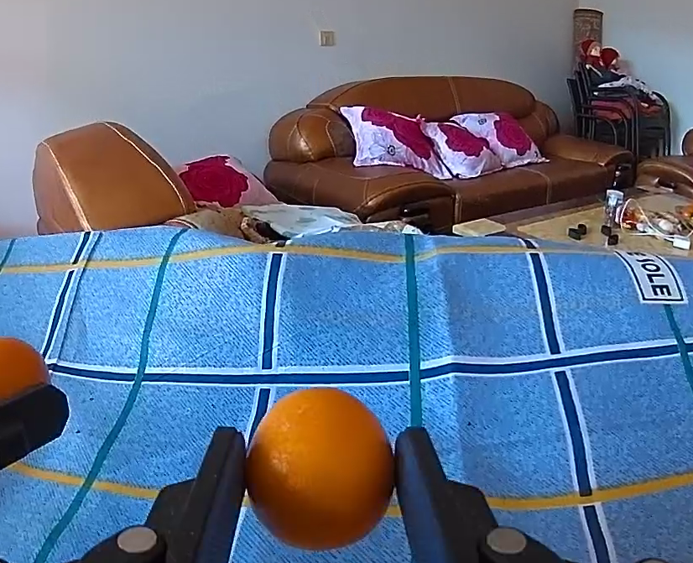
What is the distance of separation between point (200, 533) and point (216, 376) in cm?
20.2

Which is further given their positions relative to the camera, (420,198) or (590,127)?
(590,127)

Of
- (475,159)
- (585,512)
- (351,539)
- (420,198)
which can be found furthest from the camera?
(475,159)

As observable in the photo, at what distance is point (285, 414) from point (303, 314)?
0.553ft

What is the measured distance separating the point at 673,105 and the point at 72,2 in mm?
4040

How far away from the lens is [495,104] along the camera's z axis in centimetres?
305.0

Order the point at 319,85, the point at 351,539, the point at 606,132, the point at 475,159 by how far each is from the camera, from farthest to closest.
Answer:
the point at 606,132 > the point at 319,85 > the point at 475,159 > the point at 351,539

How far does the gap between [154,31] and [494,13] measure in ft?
7.754

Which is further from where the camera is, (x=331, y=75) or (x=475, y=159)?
(x=331, y=75)

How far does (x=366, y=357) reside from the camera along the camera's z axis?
0.883 ft

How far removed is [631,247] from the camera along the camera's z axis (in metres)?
1.394

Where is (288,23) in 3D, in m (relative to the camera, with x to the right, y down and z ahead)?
(-0.298, -1.407, 2.537)

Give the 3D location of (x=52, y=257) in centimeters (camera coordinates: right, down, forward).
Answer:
(-21.9, -2.1, 34.1)

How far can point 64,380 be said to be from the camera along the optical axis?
10.93 inches

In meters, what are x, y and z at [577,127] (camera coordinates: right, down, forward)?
(1.790, -1.202, 3.577)

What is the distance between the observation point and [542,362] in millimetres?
255

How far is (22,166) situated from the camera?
2040mm

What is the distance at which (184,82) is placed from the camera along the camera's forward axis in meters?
2.356

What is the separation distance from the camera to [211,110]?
2482mm

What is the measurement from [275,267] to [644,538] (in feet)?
0.788

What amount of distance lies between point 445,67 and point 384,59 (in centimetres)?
48.6

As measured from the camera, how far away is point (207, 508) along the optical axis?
0.086 m

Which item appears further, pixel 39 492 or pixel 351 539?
pixel 39 492
